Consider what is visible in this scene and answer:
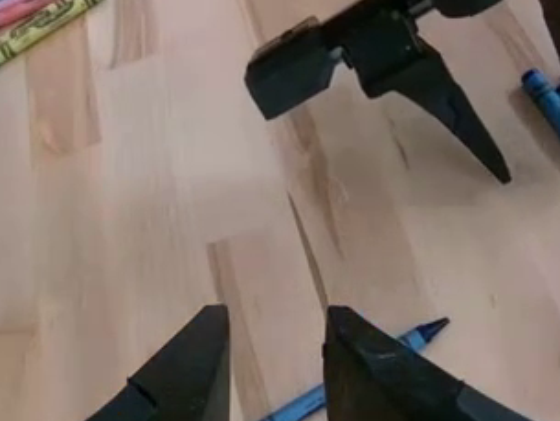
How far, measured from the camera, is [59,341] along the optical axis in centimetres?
26.9

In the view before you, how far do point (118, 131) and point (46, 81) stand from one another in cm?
6.8

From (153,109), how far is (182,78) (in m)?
0.024

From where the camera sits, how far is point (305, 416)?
0.233 metres

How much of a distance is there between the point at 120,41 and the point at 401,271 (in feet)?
0.706

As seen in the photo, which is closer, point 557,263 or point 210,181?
point 557,263

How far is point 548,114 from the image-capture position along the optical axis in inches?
10.73

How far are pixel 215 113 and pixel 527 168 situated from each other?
151 mm

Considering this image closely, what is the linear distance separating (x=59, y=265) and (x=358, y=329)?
0.228 metres

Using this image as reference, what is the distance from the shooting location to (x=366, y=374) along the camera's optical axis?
0.268 feet

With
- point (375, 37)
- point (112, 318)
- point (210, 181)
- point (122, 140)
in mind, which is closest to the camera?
point (375, 37)

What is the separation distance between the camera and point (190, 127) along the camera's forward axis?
0.312 m

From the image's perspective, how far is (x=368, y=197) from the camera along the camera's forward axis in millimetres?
274

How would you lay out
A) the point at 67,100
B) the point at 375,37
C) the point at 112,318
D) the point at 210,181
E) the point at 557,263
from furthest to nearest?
the point at 67,100
the point at 210,181
the point at 112,318
the point at 557,263
the point at 375,37

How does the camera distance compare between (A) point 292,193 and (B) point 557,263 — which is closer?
(B) point 557,263

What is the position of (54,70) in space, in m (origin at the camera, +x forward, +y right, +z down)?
(0.352, -0.136, -0.084)

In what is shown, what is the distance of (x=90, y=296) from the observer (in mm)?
277

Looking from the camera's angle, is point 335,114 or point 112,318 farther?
point 335,114

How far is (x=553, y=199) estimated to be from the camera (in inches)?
10.13

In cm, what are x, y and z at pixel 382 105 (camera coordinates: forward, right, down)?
(29.5, 4.9, -5.0)

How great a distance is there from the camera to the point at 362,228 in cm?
26.7

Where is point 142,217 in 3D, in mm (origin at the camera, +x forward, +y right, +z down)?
(292, -68, 4)

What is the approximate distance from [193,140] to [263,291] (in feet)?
0.303
